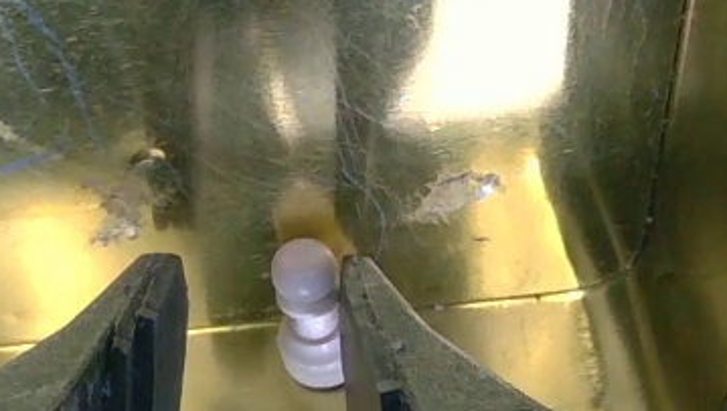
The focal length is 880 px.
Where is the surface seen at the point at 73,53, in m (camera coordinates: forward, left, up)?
(0.122, 0.042, 0.022)

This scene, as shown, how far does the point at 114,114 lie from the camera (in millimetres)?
131

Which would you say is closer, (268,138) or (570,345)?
(268,138)

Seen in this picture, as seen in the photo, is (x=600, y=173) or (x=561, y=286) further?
(x=561, y=286)

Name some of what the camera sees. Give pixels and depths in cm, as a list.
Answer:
- pale pawn (308, 312): 15.3 cm

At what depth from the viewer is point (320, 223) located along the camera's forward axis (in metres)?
0.152

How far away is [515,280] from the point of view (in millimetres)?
167

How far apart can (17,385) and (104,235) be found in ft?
0.219

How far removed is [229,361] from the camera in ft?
0.546

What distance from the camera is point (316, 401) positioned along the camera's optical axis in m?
0.159

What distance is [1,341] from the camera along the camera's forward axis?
17.3 cm

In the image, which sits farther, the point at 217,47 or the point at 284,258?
the point at 284,258

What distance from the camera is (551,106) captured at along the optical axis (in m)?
0.136

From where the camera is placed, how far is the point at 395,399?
85 mm

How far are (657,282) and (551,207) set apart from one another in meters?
0.021

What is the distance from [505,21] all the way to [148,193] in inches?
2.51

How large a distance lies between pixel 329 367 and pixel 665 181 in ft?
0.212

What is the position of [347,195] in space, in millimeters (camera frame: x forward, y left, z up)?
(148, 3, 2)
